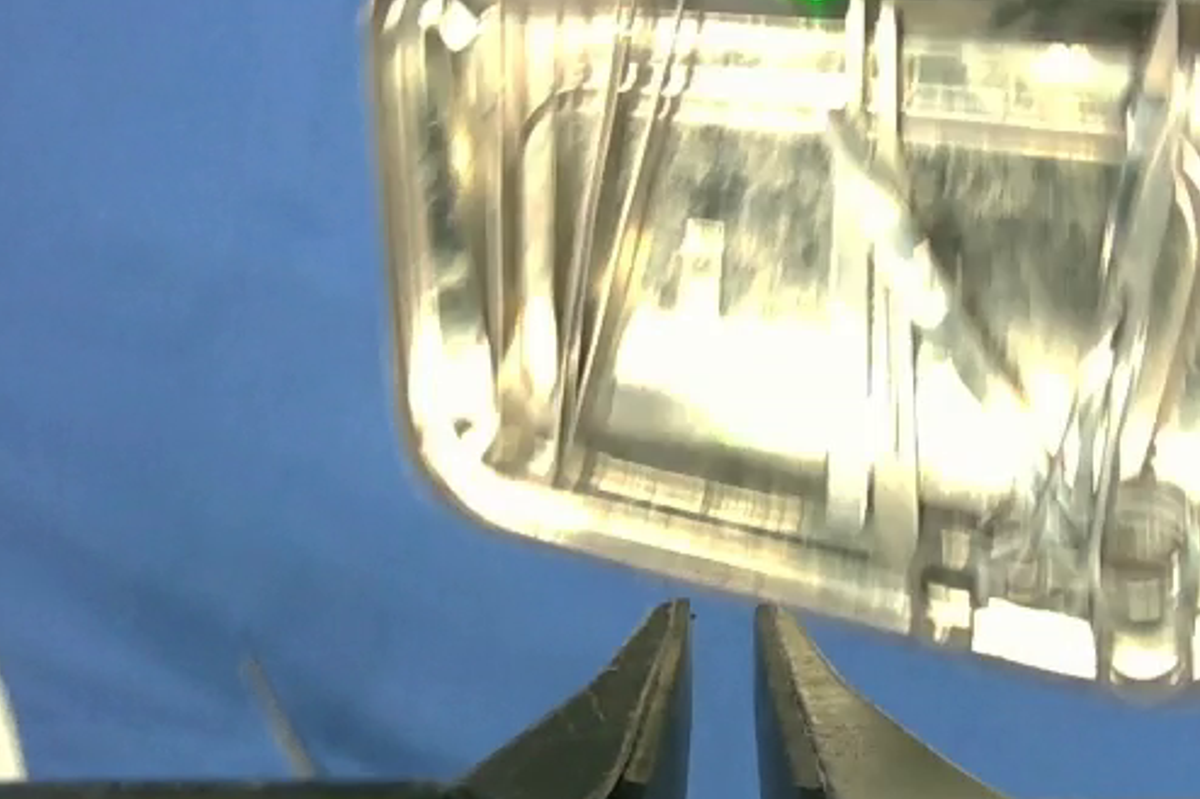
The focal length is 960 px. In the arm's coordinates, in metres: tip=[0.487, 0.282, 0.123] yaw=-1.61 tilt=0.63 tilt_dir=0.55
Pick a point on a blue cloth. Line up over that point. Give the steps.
Blue cloth: pixel (171, 477)
Going straight down, the gripper lands at: (877, 439)
Error right in the picture ≈ -0.265 m
Error up in the picture ≈ -0.046 m
Picture right, in the arm's axes = (cos(yaw), sin(yaw)) = (cos(-1.61), sin(-1.61)) = (-0.039, -0.999)
Picture up, in the arm's axes = (-sin(yaw), cos(yaw)) = (0.999, -0.039)
Move = error right · picture right + error up · picture up = -0.265 · (-0.039, -0.999) + (-0.046) · (0.999, -0.039) = (-0.036, 0.267) m
Target = tip + move = (0.487, 0.282) + (-0.036, 0.267) = (0.451, 0.549) m
Length of the move = √((-0.036)² + 0.267²) = 0.269 m
Already lined up (within 0.02 m)? 0.269 ≥ 0.02, so no
